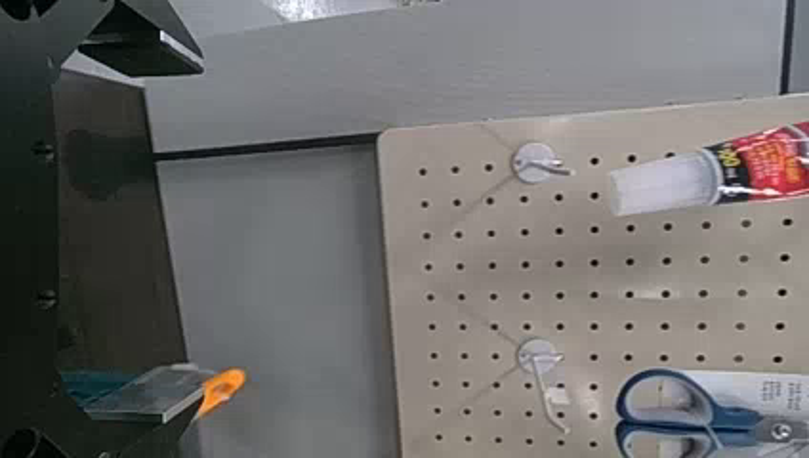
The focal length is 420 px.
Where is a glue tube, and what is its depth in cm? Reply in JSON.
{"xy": [750, 166], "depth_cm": 23.5}
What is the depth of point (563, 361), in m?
0.376
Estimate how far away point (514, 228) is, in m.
0.363
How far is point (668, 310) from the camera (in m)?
0.352
